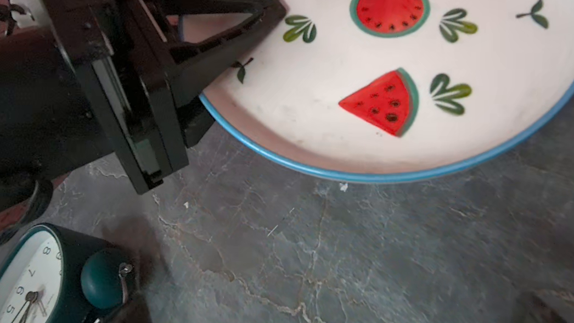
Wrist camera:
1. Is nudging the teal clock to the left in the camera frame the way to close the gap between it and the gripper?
No.
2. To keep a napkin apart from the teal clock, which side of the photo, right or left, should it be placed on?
Right.
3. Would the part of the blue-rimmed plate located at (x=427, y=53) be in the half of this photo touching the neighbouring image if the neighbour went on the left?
No.
